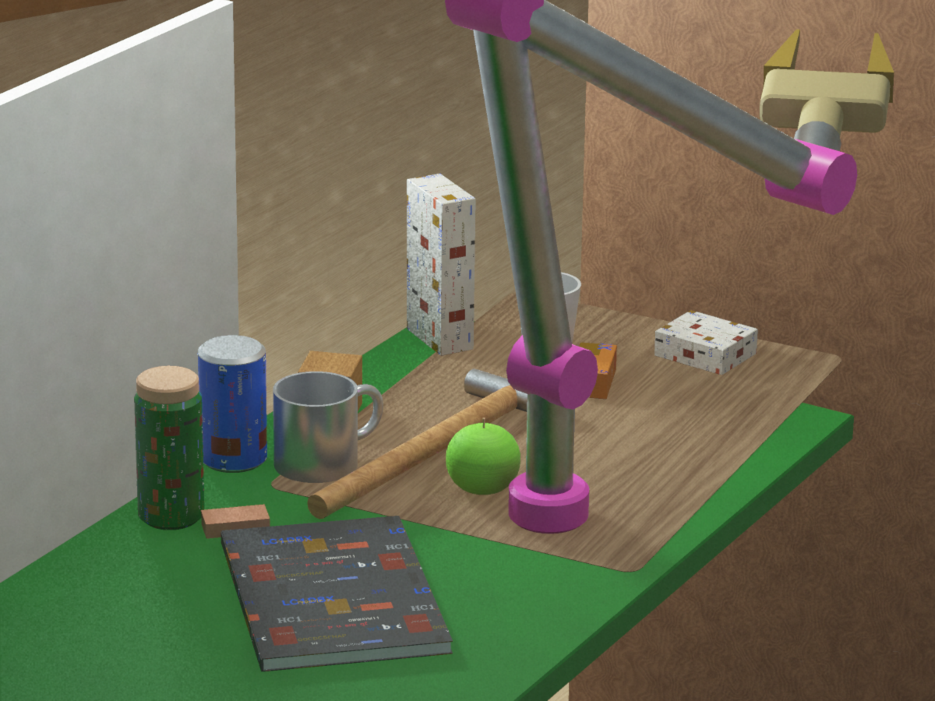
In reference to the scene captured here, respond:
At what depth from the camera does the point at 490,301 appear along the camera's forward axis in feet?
17.766

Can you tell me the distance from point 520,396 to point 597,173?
0.583 metres

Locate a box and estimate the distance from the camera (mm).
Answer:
(440, 264), 3346 mm

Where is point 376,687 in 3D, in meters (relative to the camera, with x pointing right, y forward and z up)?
(-0.078, 2.743, -0.290)

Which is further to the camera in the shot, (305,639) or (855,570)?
(855,570)

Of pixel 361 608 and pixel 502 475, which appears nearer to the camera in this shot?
pixel 361 608

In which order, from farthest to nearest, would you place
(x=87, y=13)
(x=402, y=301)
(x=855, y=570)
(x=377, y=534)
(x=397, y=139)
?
(x=87, y=13)
(x=397, y=139)
(x=402, y=301)
(x=855, y=570)
(x=377, y=534)

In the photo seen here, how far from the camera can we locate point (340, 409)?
308.3 cm

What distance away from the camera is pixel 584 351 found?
2.957 m

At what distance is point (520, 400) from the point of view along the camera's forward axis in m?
3.249

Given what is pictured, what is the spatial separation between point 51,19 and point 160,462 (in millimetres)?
3955

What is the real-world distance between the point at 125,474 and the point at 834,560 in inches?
33.70

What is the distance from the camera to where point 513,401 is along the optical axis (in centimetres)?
324.5

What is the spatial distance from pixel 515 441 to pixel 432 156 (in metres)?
3.024

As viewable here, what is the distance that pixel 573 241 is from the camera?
567.1cm

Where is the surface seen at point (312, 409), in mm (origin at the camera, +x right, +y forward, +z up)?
(-150, 3073, -57)

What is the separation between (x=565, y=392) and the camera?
2.952m

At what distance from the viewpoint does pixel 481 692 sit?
8.980ft
